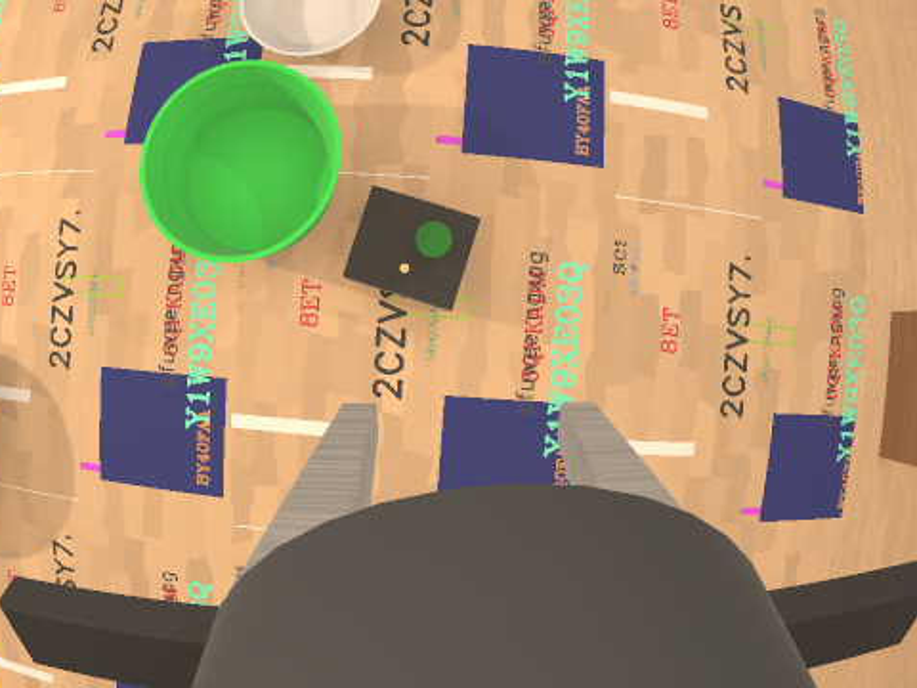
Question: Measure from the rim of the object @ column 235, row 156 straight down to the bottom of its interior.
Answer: 5.0 cm.

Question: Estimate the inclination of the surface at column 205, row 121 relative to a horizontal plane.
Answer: 77°.

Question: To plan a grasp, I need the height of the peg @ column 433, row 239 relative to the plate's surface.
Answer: 0.6 cm.

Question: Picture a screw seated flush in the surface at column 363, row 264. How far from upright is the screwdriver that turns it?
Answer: 0°.

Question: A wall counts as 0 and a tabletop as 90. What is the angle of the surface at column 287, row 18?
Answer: 90°.

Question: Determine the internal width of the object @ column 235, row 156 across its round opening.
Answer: 11.8 cm.

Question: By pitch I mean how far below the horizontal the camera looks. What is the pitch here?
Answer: 86°.

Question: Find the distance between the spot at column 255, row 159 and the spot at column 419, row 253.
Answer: 12.9 cm.

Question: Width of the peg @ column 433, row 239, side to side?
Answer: 2.2 cm.

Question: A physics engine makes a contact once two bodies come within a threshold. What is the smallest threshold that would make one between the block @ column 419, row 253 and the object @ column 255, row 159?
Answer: 2.1 cm.

